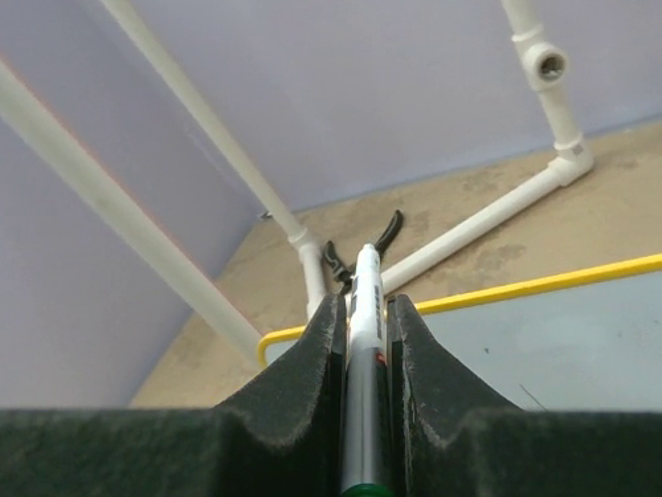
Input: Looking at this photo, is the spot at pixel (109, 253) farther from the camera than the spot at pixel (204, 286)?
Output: yep
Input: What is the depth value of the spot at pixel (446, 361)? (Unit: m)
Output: roughly 0.112 metres
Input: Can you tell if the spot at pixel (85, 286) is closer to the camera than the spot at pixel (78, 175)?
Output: nope
